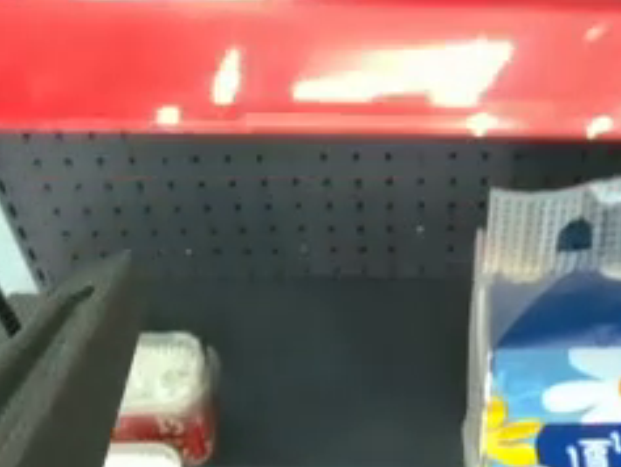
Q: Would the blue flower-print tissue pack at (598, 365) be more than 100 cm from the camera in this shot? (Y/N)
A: N.
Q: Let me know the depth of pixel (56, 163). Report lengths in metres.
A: 0.702 m.
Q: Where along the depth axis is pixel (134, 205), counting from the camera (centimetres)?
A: 72.1 cm.
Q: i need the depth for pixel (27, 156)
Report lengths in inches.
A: 27.5 in.
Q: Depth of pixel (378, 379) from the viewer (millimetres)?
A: 673 mm.
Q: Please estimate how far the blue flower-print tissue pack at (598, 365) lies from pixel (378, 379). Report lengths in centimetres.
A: 26.3 cm.
